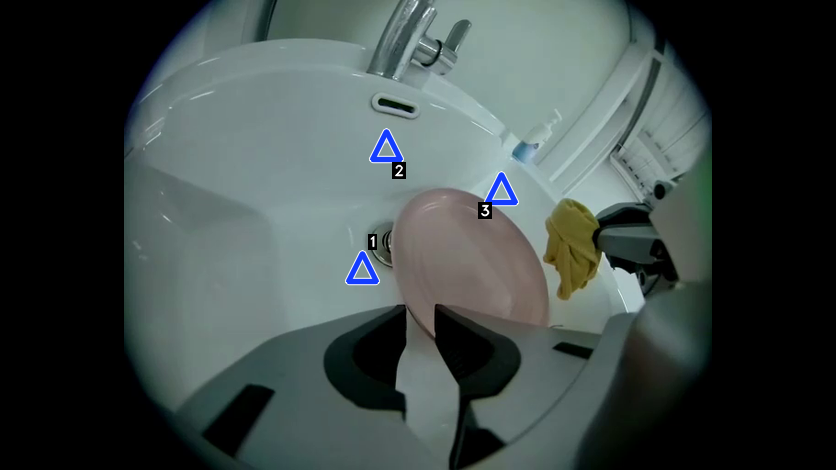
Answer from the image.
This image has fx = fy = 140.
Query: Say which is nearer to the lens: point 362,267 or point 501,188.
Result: Looks like point 362,267.
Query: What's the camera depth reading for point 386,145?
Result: The depth is 13.4 cm.
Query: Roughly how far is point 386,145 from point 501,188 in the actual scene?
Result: Straight line: 26.9 cm.
